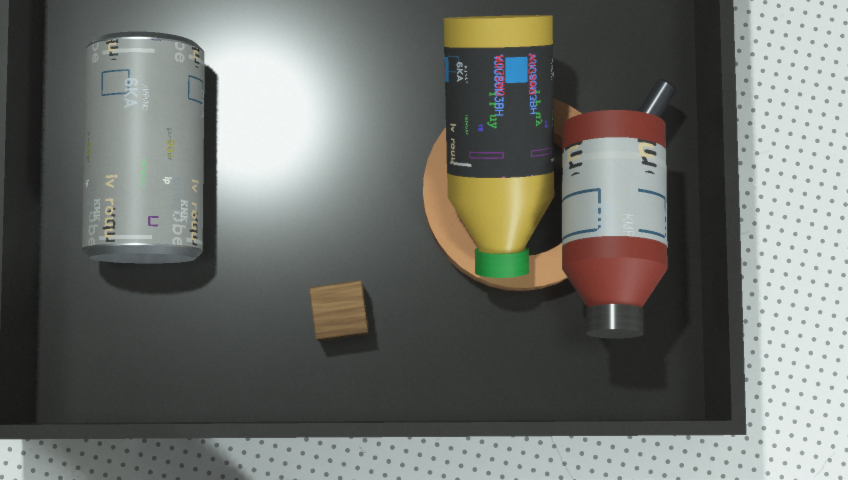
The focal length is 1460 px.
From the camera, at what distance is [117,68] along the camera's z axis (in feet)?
2.599

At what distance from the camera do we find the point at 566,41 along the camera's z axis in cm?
86.0

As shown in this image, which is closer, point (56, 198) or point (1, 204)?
point (1, 204)

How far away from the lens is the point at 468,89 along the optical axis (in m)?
0.766

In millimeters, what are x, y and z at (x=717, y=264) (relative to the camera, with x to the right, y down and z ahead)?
(161, 13, 799)

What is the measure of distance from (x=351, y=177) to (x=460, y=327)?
0.355 ft

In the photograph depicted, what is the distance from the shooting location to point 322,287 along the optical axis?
81.5 cm

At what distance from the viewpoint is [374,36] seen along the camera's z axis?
0.860 meters

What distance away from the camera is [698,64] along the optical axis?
2.790 ft

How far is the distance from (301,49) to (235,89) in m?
0.045

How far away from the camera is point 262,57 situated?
2.818 feet

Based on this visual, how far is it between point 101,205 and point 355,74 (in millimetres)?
171

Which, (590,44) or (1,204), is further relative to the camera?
(590,44)

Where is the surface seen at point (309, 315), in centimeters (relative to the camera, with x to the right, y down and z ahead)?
(-6.6, 4.4, 84.2)

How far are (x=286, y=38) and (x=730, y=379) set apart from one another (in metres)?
0.323

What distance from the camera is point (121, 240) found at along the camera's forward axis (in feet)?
2.562

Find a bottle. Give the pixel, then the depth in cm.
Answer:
(614, 216), 74.9 cm
